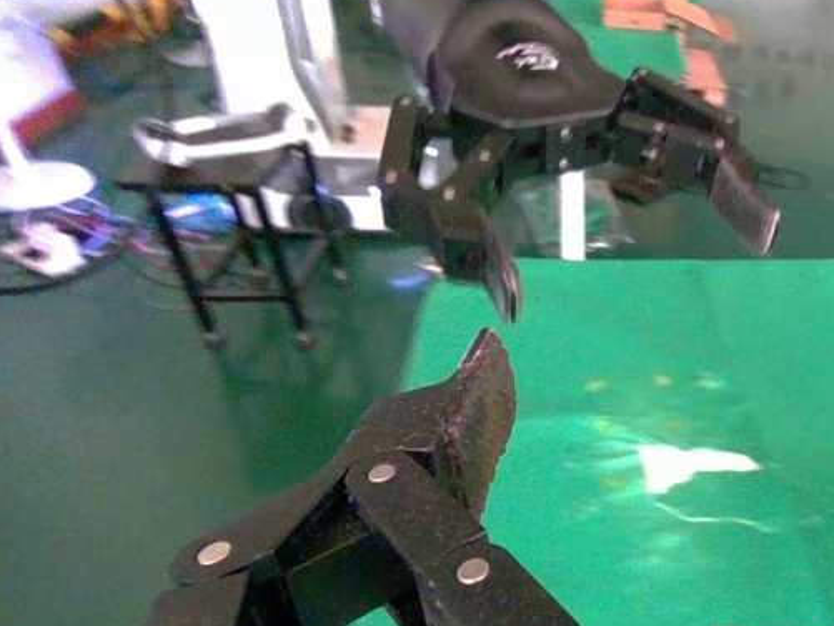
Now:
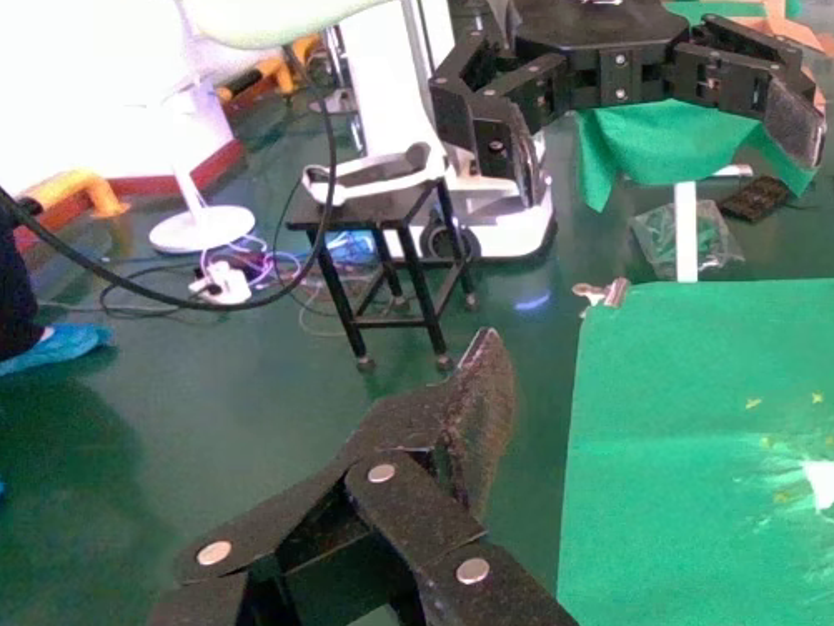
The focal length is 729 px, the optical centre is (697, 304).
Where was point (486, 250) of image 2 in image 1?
[359, 222]
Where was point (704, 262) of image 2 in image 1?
[592, 242]
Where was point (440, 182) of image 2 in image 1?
[303, 146]
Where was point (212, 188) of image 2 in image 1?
[41, 143]
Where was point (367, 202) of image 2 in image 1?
[216, 164]
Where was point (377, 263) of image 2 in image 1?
[232, 232]
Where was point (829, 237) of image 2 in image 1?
[721, 223]
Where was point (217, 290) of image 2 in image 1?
[39, 255]
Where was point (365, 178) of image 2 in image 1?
[214, 138]
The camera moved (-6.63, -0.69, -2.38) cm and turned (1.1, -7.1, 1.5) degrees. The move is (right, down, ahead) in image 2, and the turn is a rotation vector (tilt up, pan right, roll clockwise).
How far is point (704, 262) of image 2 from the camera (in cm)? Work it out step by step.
In image 1: (592, 242)
Lens distortion: small
With the camera's turn undone = (592, 242) rotated by (-1.1, 7.1, -1.5) degrees = (682, 258)
Disparity in x = 682 - 704 = -22 px
Pixels from centre = 682 - 697 = -15 px
Depth = (focal length · move right - pixels from centre · move ahead) / disparity = (729 · (-6.63) - (-15) · (-2.38)) / (-22) = (-4833.27 - 35.7) / (-22) = -4868.97 / (-22) = 221.3 cm
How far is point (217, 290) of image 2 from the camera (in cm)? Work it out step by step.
In image 1: (39, 255)
Lens distortion: too large to triangulate
Depth ≈ 204.0 cm
